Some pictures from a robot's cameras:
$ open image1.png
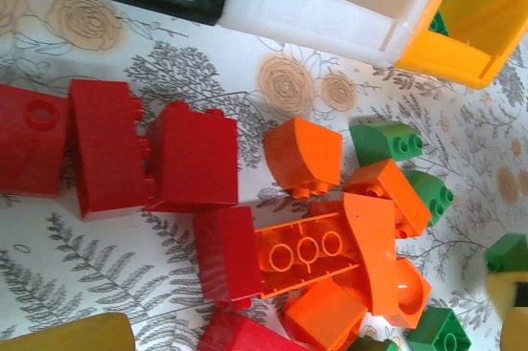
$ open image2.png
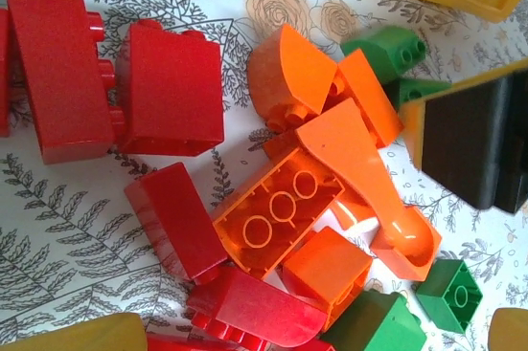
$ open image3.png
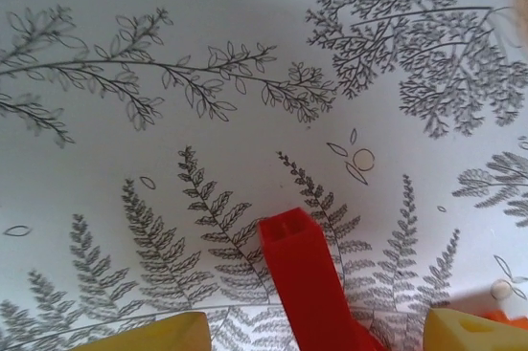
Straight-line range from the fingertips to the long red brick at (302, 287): 1.1 cm.
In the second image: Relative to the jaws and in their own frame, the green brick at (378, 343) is 3.0 cm to the right, 6.6 cm down and 5.4 cm forward.
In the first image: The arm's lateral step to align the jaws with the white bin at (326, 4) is 0.6 cm to the right.
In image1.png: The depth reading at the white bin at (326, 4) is 19.6 cm.
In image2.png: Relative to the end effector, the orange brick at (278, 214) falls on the left.
